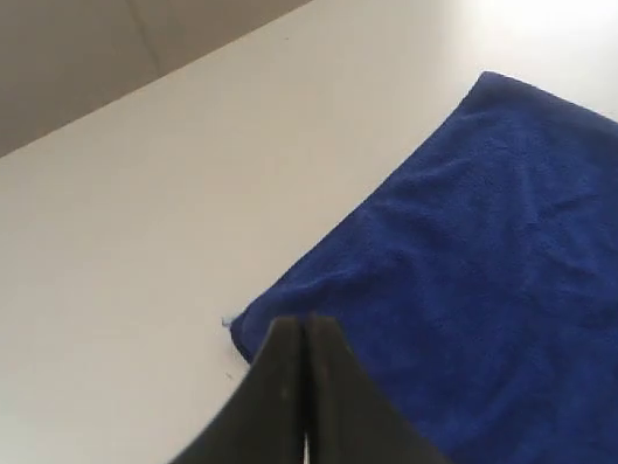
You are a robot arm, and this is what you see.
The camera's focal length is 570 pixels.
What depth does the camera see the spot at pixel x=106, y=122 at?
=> 619 millimeters
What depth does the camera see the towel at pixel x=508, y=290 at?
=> 391 millimeters
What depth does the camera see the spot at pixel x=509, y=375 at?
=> 354 millimeters
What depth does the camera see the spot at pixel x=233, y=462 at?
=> 70 millimeters
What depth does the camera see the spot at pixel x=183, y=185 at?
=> 535 millimeters
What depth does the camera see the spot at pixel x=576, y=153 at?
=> 467 millimeters
